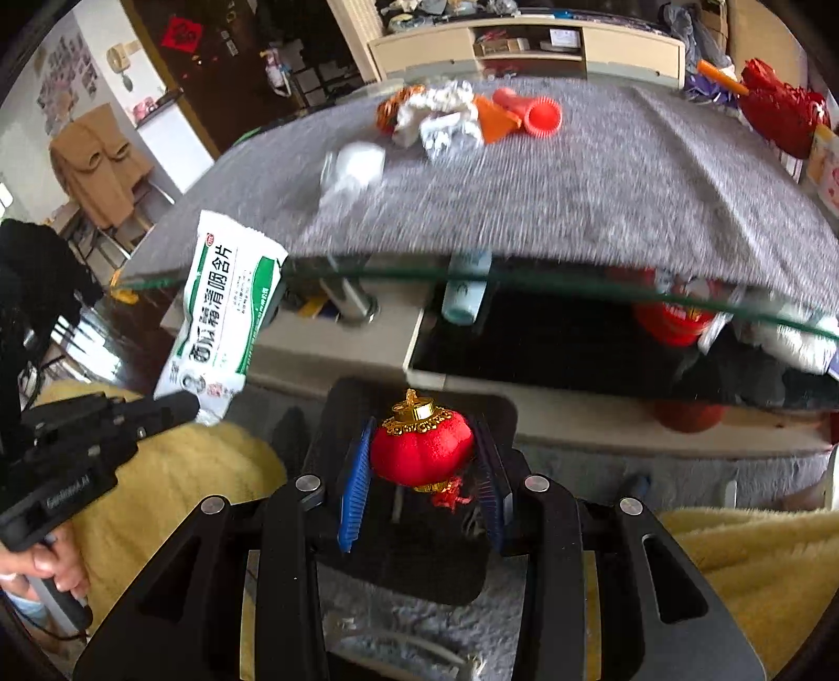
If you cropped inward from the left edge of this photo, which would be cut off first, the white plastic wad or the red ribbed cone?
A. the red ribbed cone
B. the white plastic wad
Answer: B
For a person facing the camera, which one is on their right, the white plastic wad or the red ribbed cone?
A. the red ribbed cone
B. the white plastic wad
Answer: B
